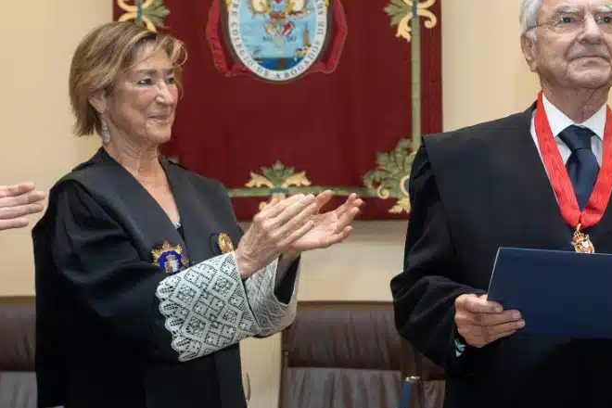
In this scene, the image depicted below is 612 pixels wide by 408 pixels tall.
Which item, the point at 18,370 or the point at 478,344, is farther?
the point at 18,370

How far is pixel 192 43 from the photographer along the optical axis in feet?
15.7

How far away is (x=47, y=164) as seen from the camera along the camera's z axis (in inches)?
191

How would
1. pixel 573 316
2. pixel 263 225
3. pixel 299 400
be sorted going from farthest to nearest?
1. pixel 299 400
2. pixel 263 225
3. pixel 573 316

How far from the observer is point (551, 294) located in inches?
67.7

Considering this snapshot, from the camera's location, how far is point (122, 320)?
224cm

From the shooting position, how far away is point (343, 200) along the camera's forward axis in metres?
4.74

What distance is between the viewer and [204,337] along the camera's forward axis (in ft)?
7.27

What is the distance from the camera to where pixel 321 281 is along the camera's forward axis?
4.77 meters

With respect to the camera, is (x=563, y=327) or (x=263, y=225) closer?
(x=563, y=327)

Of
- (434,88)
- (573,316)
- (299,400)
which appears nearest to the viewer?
(573,316)

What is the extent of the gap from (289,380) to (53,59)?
1708mm

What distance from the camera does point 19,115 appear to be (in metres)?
4.88

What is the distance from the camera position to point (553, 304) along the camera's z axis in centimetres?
174

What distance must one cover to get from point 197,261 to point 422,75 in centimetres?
242

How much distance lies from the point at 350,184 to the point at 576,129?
272 centimetres

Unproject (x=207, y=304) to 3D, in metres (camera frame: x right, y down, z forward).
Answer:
(-0.17, 0.18, 2.21)

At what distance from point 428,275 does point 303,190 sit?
2746mm

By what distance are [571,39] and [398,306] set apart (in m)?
0.51

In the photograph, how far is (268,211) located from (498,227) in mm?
416

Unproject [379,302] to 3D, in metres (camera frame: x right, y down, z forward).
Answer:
(0.25, 0.34, 4.31)

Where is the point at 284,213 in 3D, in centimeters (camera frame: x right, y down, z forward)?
(-4, 2, 215)

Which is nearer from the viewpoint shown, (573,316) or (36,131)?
(573,316)
